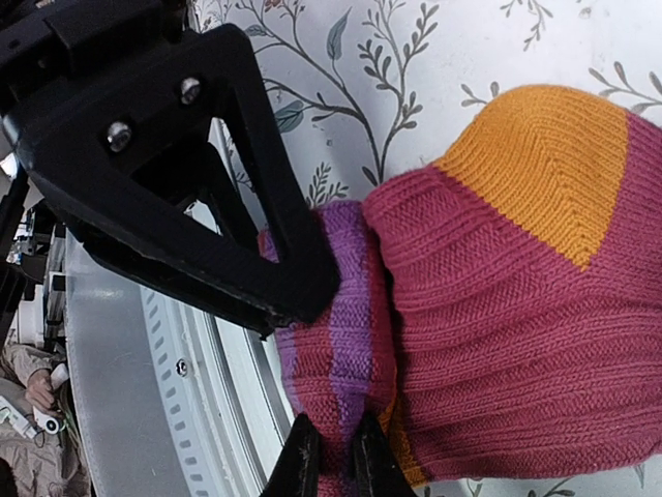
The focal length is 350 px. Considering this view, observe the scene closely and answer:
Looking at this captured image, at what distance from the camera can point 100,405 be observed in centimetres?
31.3

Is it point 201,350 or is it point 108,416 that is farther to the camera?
point 108,416

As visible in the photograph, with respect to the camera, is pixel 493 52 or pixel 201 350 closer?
pixel 493 52

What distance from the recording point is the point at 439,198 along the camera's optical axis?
8.3 centimetres

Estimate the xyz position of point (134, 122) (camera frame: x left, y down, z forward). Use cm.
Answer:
(4.5, -2.8, 6.9)

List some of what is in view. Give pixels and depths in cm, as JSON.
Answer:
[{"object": "purple-striped cuff", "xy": [352, 311], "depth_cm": 8.8}]

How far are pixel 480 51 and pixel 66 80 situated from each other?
0.119 metres

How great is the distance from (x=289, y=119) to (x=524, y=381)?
134mm

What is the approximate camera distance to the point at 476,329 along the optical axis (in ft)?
0.258

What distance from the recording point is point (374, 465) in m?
0.064

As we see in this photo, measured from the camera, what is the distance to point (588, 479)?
0.061m

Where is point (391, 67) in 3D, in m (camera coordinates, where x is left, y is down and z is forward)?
(-0.021, -0.065, 0.116)

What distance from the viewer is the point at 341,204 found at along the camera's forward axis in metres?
0.098

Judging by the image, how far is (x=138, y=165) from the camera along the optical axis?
7.6 cm

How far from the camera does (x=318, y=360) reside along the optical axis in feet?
0.278

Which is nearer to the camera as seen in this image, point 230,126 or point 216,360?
point 230,126

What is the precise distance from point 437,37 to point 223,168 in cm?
9.3
